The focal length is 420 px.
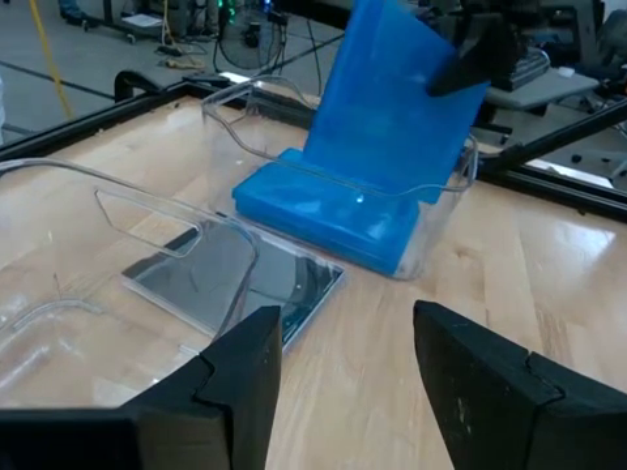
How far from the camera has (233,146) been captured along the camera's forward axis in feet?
1.918

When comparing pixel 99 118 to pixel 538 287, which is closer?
pixel 538 287

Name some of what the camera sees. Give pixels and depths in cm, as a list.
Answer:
- grey case [276, 282]: 36.9 cm
- held blue case [388, 97]: 41.2 cm

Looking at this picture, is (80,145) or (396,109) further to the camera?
(80,145)

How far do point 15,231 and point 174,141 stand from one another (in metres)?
0.250

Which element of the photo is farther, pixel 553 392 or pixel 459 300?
pixel 459 300

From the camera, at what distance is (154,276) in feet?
1.142

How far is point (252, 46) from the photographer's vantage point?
343.6 cm

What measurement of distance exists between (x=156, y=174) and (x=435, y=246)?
12.84 inches

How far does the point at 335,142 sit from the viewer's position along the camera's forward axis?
0.445m

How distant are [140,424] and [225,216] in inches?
16.20

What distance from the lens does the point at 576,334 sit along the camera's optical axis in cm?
38.9

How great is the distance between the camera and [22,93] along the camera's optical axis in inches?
104.82

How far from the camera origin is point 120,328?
29.7 cm

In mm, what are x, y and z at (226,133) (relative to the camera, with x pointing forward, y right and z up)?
(619, -128, 148)

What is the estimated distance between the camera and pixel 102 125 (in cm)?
55.0

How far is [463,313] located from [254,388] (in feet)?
1.133

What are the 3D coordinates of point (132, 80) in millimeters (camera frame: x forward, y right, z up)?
(655, -283, 242)
